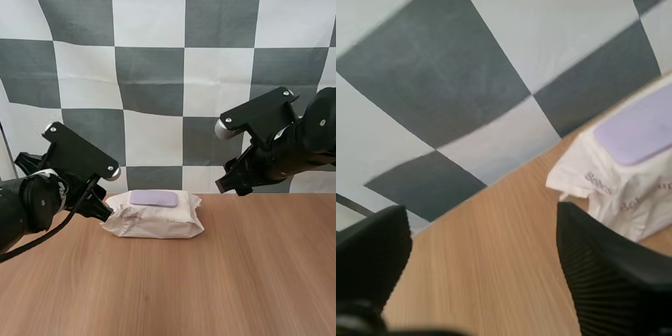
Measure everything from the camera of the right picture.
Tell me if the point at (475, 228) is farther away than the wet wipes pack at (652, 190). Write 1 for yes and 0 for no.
1

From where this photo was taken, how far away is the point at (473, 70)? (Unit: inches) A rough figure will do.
Around 13 inches.

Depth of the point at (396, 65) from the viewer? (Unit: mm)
Depth: 300 millimetres.

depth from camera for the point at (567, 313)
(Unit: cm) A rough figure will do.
It's roughly 26 centimetres from the lens.

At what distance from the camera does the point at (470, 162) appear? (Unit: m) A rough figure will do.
The camera is 0.39 metres from the point at (470, 162).

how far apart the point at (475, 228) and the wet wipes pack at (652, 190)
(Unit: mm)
Straight line: 252 millimetres.

